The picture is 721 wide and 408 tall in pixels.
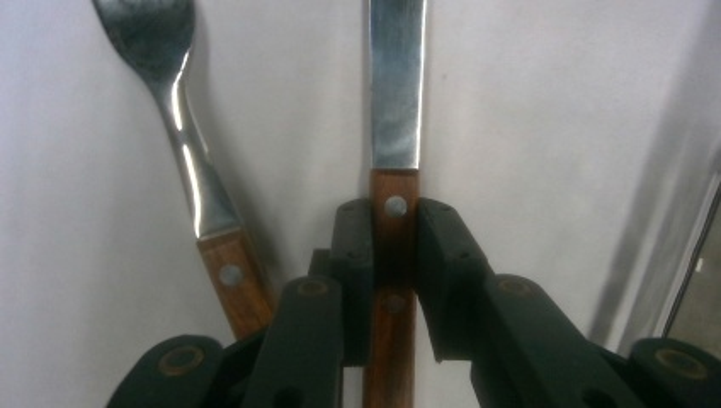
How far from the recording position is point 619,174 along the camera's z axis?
0.112 m

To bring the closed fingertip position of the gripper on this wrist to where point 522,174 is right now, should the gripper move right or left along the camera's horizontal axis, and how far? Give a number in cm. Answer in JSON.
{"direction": "right", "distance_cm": 4.0}

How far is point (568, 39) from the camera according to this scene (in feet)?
0.338

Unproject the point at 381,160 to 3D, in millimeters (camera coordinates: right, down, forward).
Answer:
(6, -11, 92)

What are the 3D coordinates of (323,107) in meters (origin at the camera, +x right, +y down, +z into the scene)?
(-0.010, -0.027, 0.102)

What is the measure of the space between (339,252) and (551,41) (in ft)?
0.281

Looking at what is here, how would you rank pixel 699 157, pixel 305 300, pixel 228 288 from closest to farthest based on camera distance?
1. pixel 305 300
2. pixel 228 288
3. pixel 699 157

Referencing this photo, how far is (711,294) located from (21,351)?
0.207m

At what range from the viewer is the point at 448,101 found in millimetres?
104

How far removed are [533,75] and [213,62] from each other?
0.291 ft

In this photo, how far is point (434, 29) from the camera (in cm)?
10.0

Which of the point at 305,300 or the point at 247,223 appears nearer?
the point at 305,300

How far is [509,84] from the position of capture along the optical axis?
0.105 meters

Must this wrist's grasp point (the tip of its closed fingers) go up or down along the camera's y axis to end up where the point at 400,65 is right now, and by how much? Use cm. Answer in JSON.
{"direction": "up", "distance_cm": 4.2}

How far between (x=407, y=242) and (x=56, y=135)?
9.8 cm

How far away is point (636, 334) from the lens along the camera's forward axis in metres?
0.123

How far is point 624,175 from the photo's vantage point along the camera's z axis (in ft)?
0.368

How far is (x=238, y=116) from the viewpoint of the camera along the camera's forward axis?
10.1 cm

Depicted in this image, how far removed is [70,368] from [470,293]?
123mm

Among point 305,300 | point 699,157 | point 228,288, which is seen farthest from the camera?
point 699,157

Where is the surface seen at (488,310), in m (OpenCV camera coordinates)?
(0.022, 0.018, 0.063)

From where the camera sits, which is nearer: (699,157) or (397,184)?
(397,184)

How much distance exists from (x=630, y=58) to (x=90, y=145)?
0.154m

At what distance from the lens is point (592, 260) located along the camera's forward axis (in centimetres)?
11.7

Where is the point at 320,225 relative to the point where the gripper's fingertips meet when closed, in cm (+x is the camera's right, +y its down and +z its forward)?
(-2.0, -0.2, -0.3)

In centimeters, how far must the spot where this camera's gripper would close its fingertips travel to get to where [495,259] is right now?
3.5

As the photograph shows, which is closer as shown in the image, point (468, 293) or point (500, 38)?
point (468, 293)
